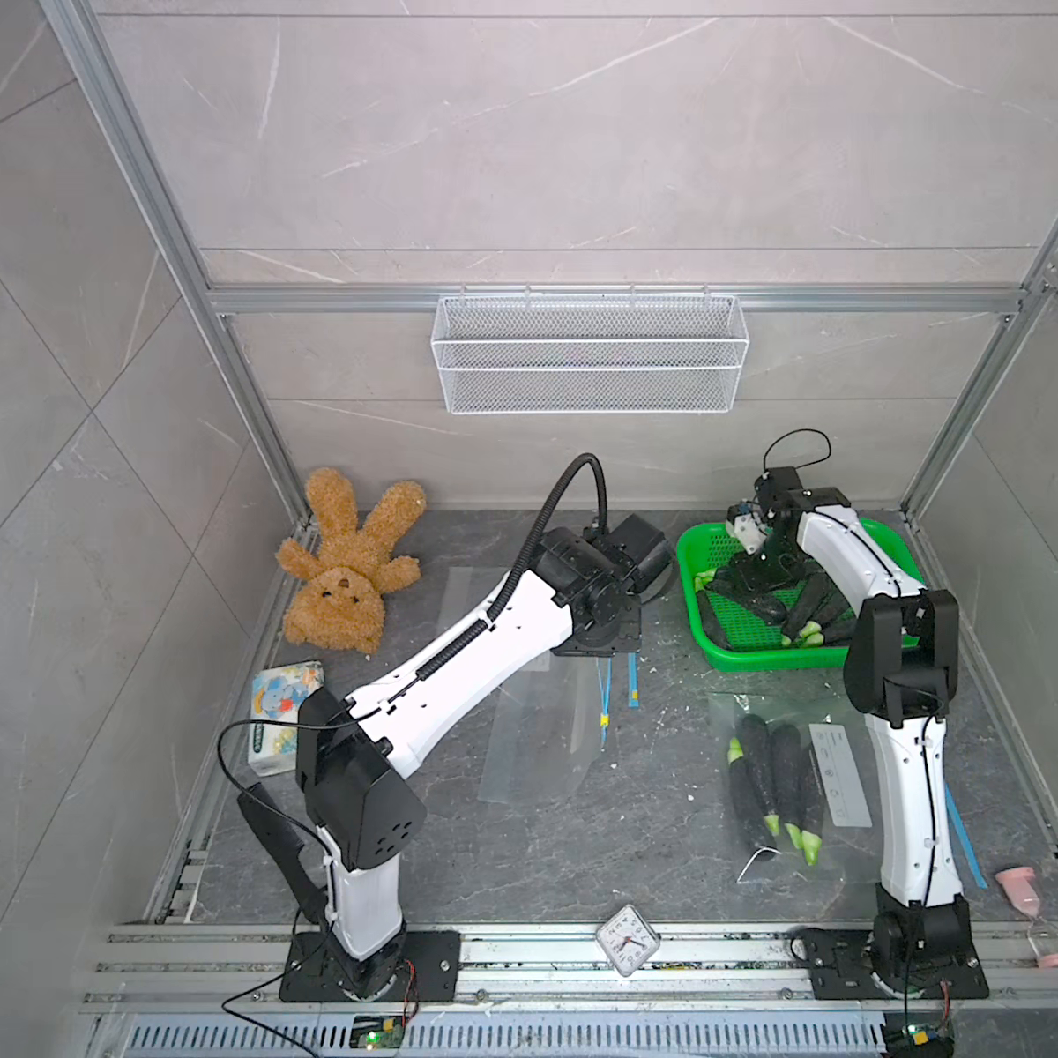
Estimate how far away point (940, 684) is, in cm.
65.1
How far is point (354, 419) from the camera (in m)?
1.114
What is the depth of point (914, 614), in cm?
67.2
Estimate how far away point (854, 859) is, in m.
0.833
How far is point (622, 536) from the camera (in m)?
0.613
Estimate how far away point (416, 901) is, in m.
0.800
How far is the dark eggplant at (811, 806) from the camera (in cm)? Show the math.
True size: about 15.2 cm
Endpoints: (811, 745), (811, 867)
Size in pixels = 867 - 745 = 122 px
Focal length: about 640 px
Depth = focal length * true size / size in pixels = 640 * 15.2 / 122 = 79.7 cm
